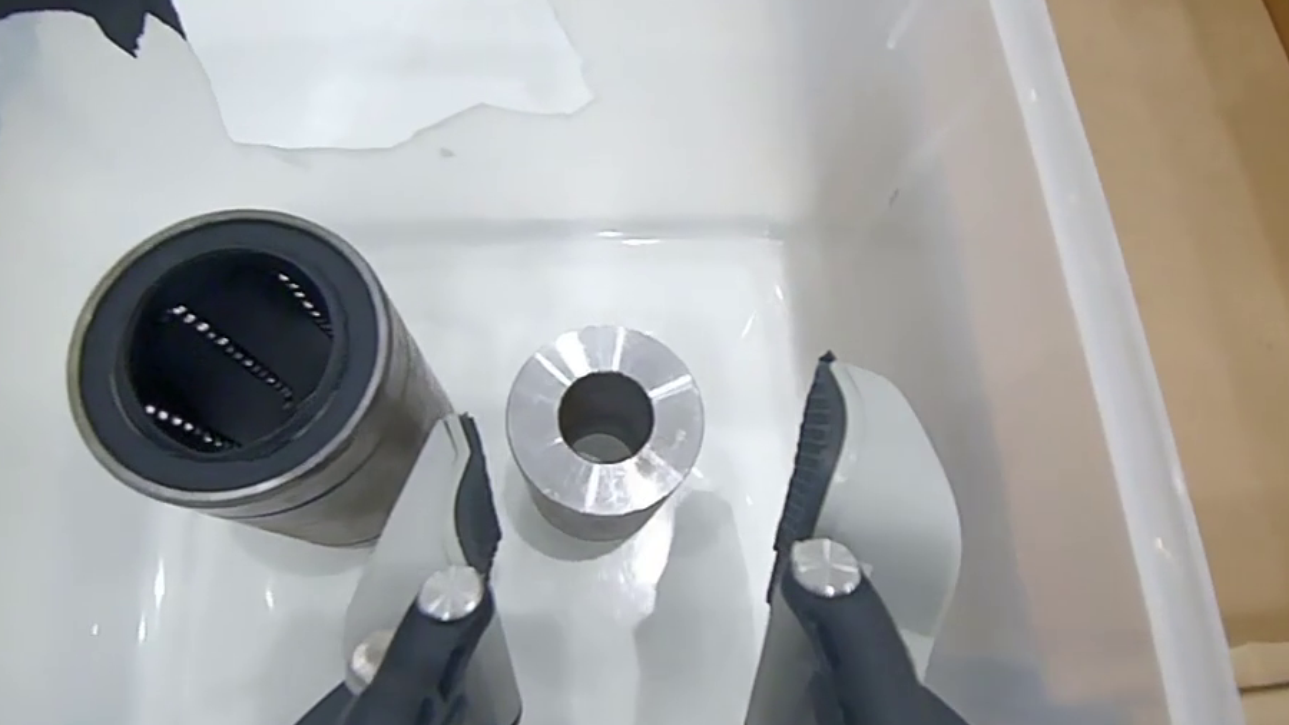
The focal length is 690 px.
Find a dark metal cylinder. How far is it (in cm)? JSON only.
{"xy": [249, 374], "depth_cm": 14.4}
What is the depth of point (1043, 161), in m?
0.102
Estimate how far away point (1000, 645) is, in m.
0.117
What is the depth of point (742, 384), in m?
0.192
